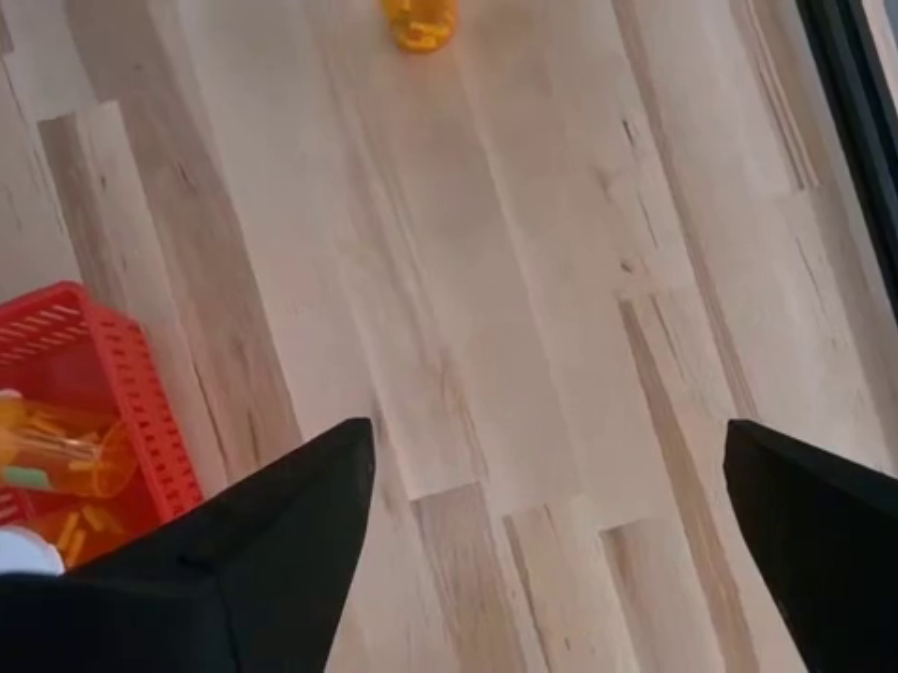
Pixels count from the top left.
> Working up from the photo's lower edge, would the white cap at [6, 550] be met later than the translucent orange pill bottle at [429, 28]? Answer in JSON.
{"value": "no"}
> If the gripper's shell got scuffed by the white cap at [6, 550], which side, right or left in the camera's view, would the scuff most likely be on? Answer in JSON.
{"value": "left"}
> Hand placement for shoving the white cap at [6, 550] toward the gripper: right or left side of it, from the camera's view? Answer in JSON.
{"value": "left"}
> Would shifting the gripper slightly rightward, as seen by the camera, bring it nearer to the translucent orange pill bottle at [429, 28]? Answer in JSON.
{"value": "no"}
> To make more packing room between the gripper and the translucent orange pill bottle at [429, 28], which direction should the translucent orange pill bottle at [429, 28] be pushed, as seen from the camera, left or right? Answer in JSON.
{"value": "left"}
